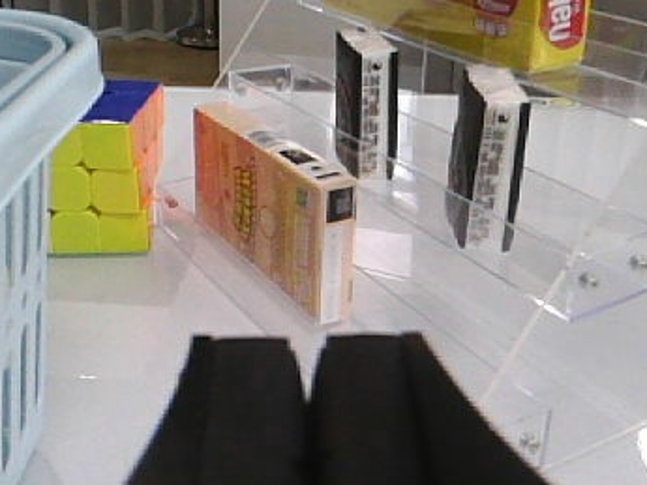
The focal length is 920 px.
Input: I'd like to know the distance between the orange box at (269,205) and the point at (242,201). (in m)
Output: 0.035m
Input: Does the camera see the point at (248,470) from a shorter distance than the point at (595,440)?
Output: yep
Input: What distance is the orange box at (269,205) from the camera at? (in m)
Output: 0.522m
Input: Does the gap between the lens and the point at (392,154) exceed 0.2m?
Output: yep
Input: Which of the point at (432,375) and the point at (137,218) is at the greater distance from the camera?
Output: the point at (137,218)
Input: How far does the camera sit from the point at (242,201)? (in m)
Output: 0.552m
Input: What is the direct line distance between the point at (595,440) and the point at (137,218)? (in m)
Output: 0.293m
